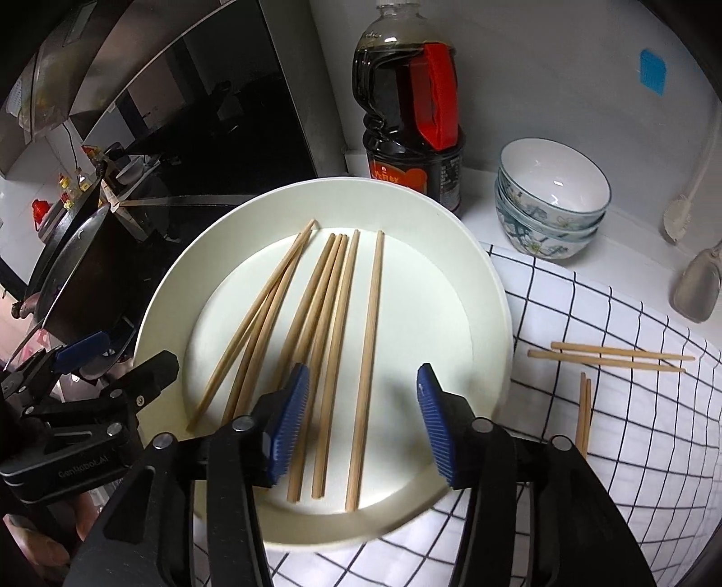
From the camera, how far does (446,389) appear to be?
0.185 meters

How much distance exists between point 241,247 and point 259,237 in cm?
2.2

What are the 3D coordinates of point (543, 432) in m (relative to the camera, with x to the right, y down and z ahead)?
(0.145, 0.099, 0.170)

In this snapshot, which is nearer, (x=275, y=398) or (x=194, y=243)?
(x=275, y=398)

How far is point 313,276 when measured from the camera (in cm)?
25.1

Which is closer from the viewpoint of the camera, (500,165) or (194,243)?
(500,165)

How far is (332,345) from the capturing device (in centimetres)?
21.4

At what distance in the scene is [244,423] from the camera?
0.074 meters

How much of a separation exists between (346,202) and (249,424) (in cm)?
22.4

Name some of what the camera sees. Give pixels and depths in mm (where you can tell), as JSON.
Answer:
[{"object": "white plate", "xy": [488, 280], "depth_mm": 163}, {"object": "dark sauce bottle", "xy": [406, 113], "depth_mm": 191}, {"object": "checked cloth", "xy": [609, 452]}]

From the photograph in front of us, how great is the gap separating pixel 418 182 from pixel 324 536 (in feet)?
0.897

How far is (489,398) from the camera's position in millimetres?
135

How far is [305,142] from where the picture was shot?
26.9 cm

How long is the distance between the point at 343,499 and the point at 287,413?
0.121 m

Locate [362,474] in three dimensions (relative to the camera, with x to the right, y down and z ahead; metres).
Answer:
(0.000, 0.114, 0.165)

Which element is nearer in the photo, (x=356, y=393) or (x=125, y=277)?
(x=356, y=393)

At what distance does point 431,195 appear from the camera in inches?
9.61

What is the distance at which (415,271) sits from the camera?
9.37 inches
